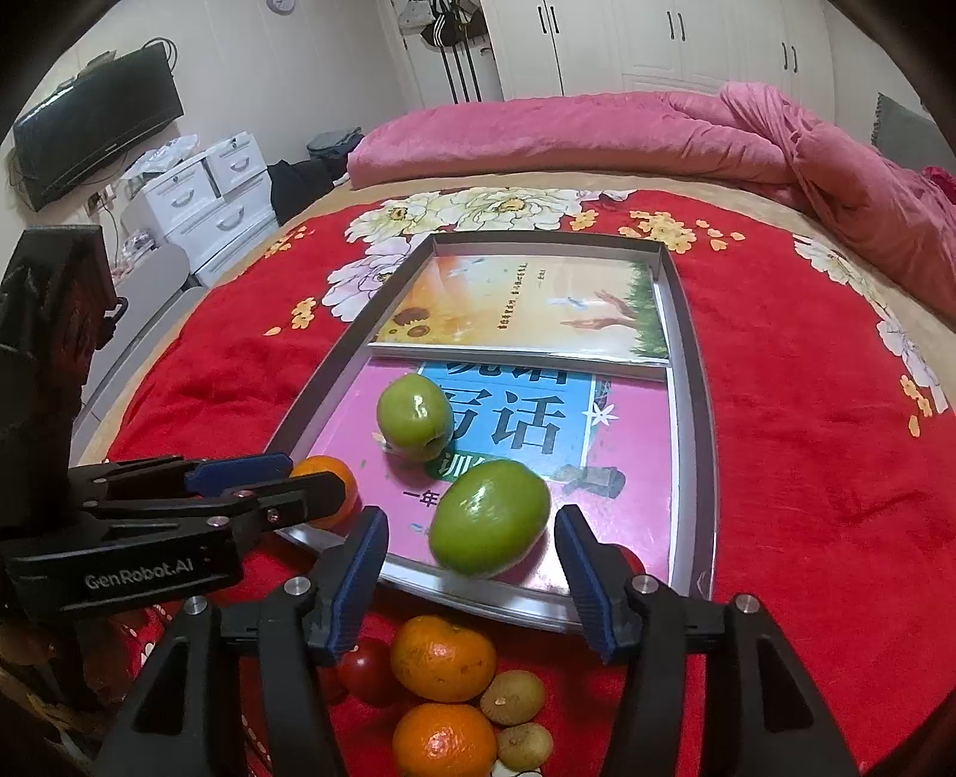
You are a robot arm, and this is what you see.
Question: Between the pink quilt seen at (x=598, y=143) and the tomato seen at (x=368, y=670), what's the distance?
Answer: 73 centimetres.

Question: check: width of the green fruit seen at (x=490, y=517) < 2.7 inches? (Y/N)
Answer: Y.

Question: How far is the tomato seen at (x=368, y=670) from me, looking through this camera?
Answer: 12 centimetres.

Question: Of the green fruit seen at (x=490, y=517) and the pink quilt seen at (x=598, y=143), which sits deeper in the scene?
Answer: The pink quilt.

